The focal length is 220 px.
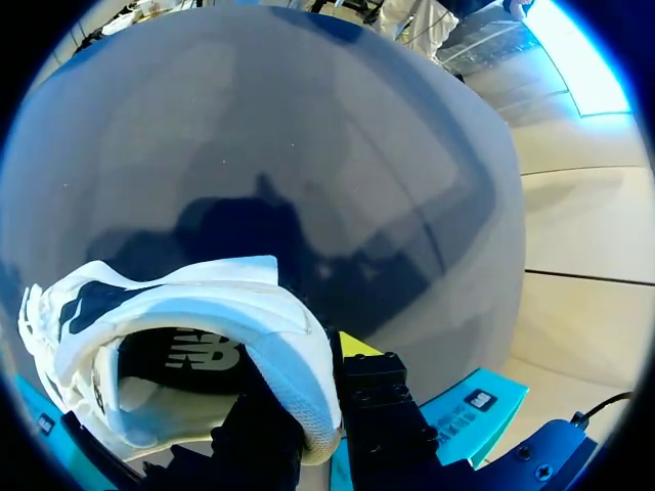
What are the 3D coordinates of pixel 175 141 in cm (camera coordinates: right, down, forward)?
(-13.8, -10.0, 14.5)

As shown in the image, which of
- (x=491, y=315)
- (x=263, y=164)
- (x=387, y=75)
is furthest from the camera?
(x=491, y=315)

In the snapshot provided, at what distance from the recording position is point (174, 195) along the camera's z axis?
14.9cm

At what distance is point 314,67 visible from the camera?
0.187 meters

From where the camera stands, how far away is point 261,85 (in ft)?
0.554

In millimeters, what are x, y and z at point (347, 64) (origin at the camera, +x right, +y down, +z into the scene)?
(28, -239, 202)

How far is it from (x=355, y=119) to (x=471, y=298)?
1.038 ft

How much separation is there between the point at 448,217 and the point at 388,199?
4.30 inches

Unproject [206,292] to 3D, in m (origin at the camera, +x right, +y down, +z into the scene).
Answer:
(-0.050, 0.017, 0.080)

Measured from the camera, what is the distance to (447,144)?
263mm

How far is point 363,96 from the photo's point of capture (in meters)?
0.210

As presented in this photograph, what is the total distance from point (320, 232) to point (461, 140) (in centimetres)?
29.9

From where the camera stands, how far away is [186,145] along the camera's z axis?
149 mm

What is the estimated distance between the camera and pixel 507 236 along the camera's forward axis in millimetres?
346

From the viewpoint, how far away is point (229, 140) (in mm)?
164

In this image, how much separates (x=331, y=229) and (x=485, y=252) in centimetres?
29.6

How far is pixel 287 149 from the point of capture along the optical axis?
7.21 inches

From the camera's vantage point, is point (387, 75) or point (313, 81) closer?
point (313, 81)

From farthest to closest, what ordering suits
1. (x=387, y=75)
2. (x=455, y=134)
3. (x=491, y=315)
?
(x=491, y=315) > (x=455, y=134) > (x=387, y=75)

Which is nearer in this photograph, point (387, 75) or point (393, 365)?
point (393, 365)

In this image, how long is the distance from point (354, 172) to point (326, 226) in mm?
64

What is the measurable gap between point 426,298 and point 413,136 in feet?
0.689

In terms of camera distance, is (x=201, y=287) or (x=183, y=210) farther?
(x=183, y=210)
